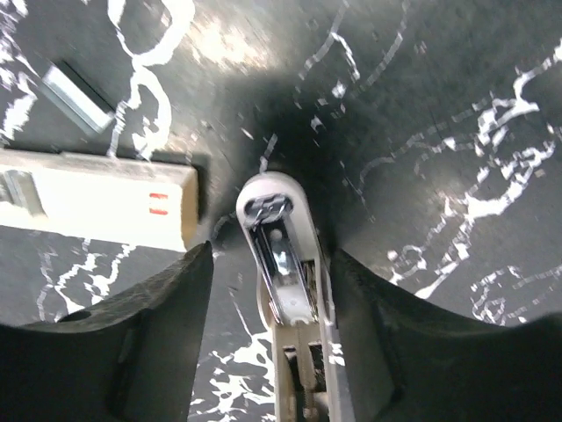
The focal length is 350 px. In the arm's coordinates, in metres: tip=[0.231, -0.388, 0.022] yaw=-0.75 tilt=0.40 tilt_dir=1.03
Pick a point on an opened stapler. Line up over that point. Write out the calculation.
Opened stapler: at (279, 220)
Where the gripper would land: (270, 257)
Gap right in the picture ≈ 0.006 m
Gap up in the picture ≈ 0.025 m
Picture right, in the arm's axes = (cos(yaw), sin(yaw)) = (cos(-0.75), sin(-0.75)) = (0.732, -0.682)
Picture up, in the arm's axes = (-sin(yaw), cos(yaw)) = (0.682, 0.732)
Move = gap right · picture right + gap up · picture up = 0.006 · (0.732, -0.682) + 0.025 · (0.682, 0.732) = (0.021, 0.014) m
New position = tip + move = (0.231, -0.388) + (0.021, 0.014) = (0.252, -0.374) m
Distance to move = √(0.021² + 0.014²) = 0.025 m
Lined up to begin with (within 0.02 m)? 0.025 ≥ 0.02, so no
